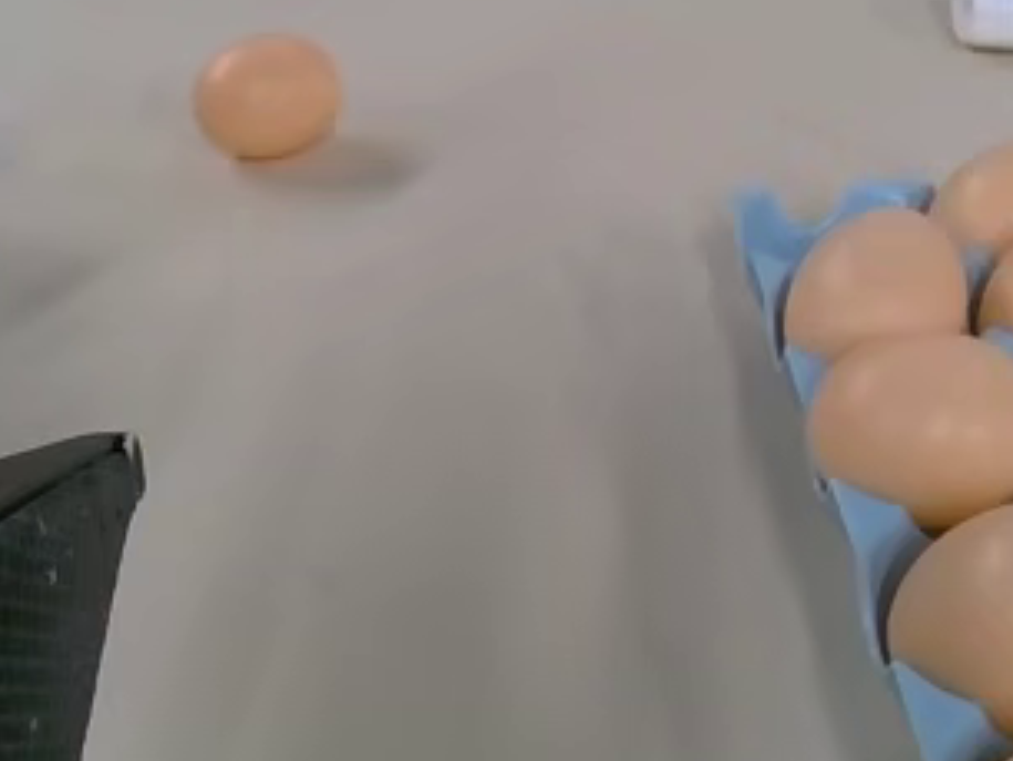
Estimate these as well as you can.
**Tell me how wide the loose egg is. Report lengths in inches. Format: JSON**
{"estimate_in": 1.9}

